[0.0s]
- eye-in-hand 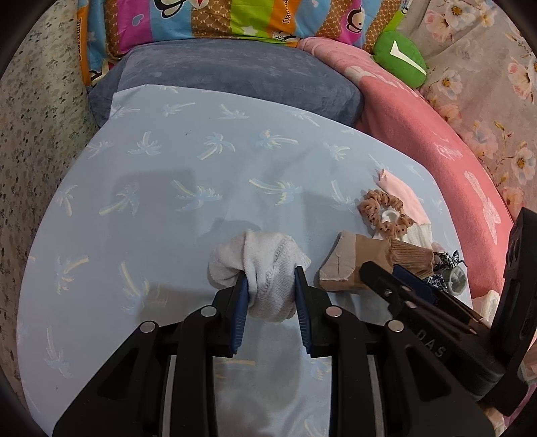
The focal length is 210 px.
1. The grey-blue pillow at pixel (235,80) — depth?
36.9 cm, roughly.
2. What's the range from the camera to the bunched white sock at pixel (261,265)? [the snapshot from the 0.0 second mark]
I'd estimate 11.2 cm.
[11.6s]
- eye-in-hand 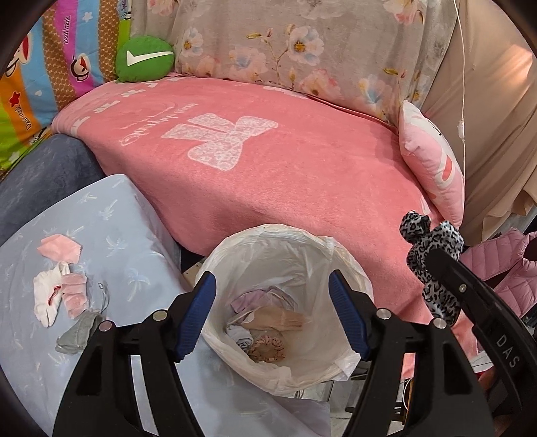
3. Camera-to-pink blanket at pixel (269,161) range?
Close to 41.3 cm.
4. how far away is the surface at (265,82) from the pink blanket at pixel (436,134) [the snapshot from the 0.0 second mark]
approx 51.0 cm
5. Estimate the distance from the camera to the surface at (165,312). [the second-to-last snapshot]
13.4 cm.
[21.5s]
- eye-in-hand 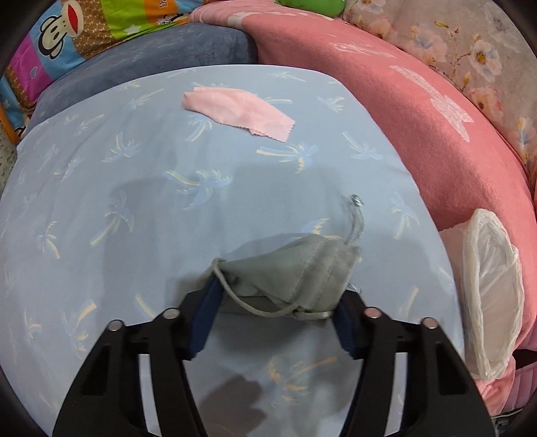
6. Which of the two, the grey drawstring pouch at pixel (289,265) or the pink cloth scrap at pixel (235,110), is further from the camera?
The pink cloth scrap, I'd say.
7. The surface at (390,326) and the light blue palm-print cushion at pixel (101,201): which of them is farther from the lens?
The light blue palm-print cushion at pixel (101,201) is more distant.
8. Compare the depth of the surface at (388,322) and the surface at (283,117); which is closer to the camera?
The nearer one is the surface at (388,322).
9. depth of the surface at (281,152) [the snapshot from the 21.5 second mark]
Around 17.9 cm.
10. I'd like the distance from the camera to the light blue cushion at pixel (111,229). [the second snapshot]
Estimated at 28.4 cm.
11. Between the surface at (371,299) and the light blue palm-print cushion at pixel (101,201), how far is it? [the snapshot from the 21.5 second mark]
Straight line: 23.1 cm.
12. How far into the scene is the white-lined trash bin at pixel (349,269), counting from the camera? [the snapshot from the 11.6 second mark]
The depth is 31.3 cm.
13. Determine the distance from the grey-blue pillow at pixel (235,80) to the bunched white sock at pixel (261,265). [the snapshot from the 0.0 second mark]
42.2 cm or so.
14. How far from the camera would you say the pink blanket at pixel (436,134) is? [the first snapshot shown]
Its depth is about 43.2 cm.
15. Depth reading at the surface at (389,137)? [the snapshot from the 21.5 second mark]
30.7 cm.
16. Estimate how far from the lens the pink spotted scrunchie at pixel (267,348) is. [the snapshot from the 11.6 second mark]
36.8 cm from the camera.
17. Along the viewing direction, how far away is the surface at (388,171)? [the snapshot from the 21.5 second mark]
It's about 19.3 cm away.
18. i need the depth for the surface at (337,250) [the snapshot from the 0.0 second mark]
It's 18.7 cm away.
